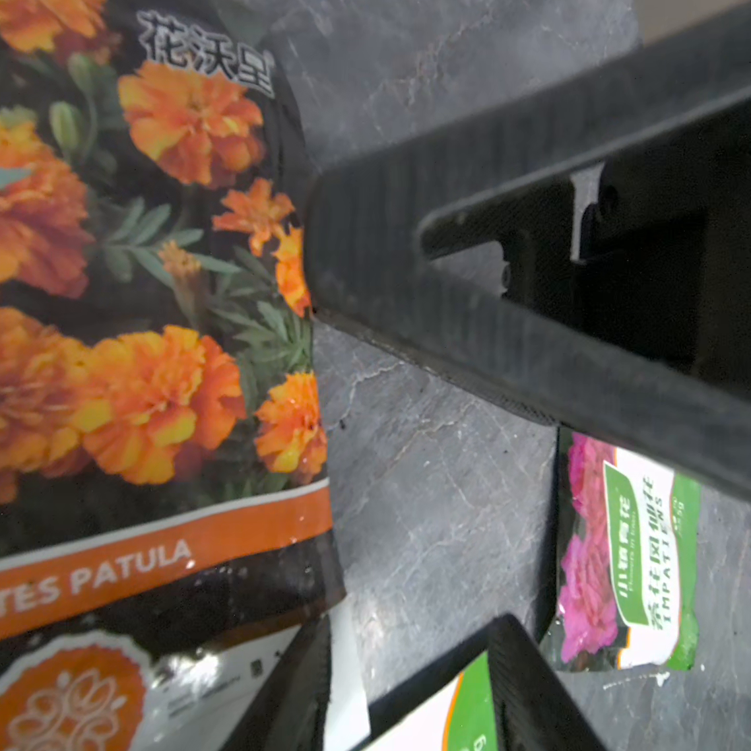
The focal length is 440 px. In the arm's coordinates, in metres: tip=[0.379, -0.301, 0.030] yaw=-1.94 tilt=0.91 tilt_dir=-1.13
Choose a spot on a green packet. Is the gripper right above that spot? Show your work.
Green packet: pixel (625, 623)
Spot straight below the gripper: (350, 600)
Error right in the image ≈ 0.128 m
Error up in the image ≈ -0.032 m
Image right, in the arm's axes = (cos(yaw), sin(yaw)) = (cos(-1.94), sin(-1.94)) = (-0.361, -0.933)
Image up, in the arm's axes = (-sin(yaw), cos(yaw)) = (0.933, -0.361)
Move = error right * image right + error up * image up = 0.128 * (-0.361, -0.933) + (-0.032) * (0.933, -0.361) = (-0.076, -0.108) m
New position = tip + move = (0.379, -0.301) + (-0.076, -0.108) = (0.303, -0.409) m
Length of the move = sqrt((-0.076)^2 + (-0.108)^2) = 0.132 m
Lined up (within 0.02 m)? 0.132 >= 0.02, so no
